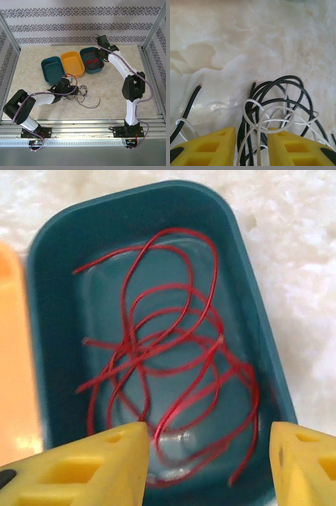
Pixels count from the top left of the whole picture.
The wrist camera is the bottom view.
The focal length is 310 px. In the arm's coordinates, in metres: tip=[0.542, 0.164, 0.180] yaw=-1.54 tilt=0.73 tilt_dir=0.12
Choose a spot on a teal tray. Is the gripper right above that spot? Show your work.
Teal tray: pixel (248, 286)
Where the gripper would land: (223, 418)
Gap right in the image: about 0.020 m
Gap up in the image: about 0.092 m
Image right, in the arm's axes = (cos(yaw), sin(yaw)) = (cos(-1.54), sin(-1.54)) = (0.031, -1.000)
Image up, in the arm's axes = (-sin(yaw), cos(yaw)) = (1.000, 0.031)
Move = gap right * image right + gap up * image up = 0.020 * (0.031, -1.000) + 0.092 * (1.000, 0.031) = (0.093, -0.017) m
New position = tip + move = (0.542, 0.164) + (0.093, -0.017) = (0.635, 0.147) m
Distance to move = sqrt(0.093^2 + (-0.017)^2) = 0.095 m
Lined up (within 0.02 m)? 0.095 >= 0.02, so no
